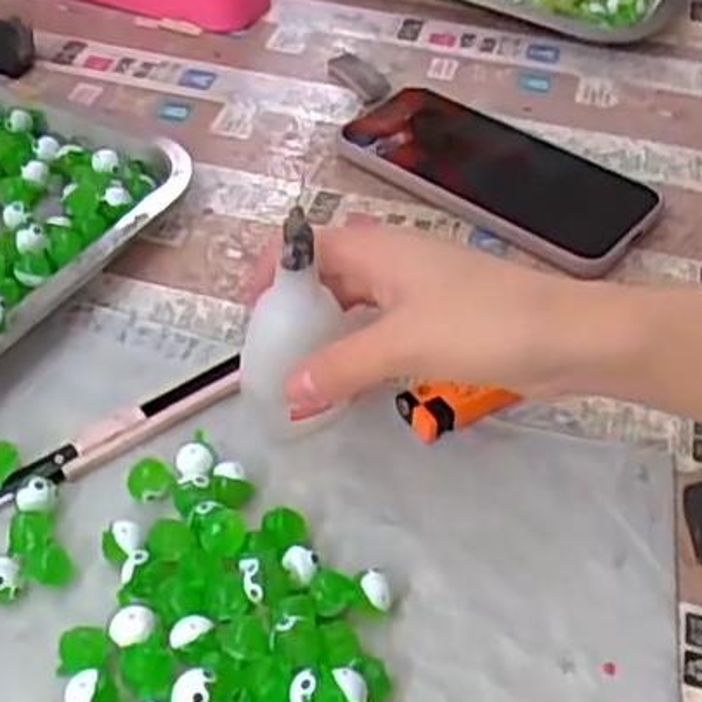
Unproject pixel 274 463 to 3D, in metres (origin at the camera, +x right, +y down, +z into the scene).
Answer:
(-0.030, 0.044, 0.405)

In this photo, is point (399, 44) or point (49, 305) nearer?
point (49, 305)

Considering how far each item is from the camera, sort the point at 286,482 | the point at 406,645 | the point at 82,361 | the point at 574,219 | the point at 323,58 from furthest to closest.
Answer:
the point at 323,58
the point at 574,219
the point at 82,361
the point at 286,482
the point at 406,645

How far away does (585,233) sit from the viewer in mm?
516

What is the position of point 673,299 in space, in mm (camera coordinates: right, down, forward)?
(106, -17, 343)

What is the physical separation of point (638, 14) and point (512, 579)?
424mm

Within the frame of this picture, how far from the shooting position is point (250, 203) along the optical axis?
20.69 inches

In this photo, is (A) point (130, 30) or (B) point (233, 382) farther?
(A) point (130, 30)

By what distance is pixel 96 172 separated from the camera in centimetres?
50.1

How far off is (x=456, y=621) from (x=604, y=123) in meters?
0.342

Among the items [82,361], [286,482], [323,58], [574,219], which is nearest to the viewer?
[286,482]

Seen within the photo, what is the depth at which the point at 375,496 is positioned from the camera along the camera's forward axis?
15.49 inches

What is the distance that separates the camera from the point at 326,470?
403 millimetres

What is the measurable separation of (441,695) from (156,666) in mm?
91

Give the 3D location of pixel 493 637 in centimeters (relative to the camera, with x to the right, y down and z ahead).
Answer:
(4.8, 9.6, 35.4)

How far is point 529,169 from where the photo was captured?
519 mm

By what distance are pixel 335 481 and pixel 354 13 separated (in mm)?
389

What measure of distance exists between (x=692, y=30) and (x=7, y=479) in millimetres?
525

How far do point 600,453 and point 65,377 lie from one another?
8.74 inches

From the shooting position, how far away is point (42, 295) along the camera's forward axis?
444mm

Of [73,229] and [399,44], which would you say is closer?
[73,229]

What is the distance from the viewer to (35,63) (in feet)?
1.995

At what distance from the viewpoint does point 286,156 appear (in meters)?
0.556
